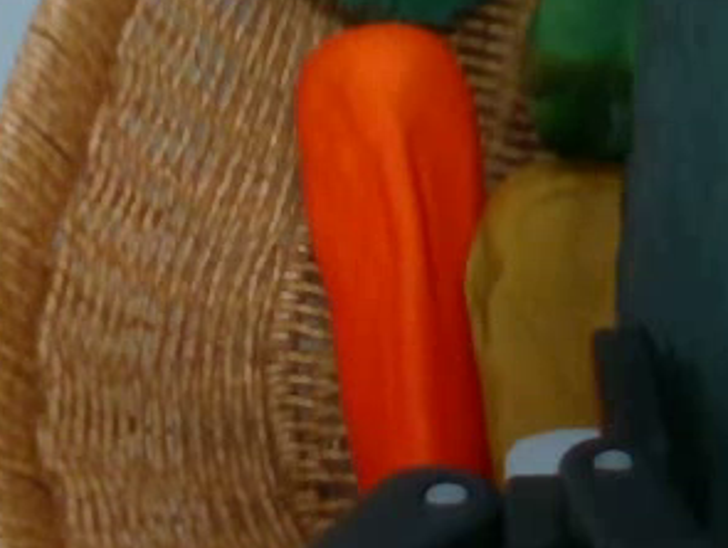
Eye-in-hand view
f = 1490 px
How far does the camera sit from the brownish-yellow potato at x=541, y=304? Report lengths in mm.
I'd say 296 mm.

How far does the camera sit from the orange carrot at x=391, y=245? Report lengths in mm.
I'd say 322 mm.

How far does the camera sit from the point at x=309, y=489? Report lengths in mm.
I'd say 348 mm.

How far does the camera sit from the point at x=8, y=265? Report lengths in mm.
I'd say 326 mm.

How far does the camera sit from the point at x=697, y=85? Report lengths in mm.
I'd say 197 mm.

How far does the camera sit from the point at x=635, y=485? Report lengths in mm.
I'd say 139 mm.

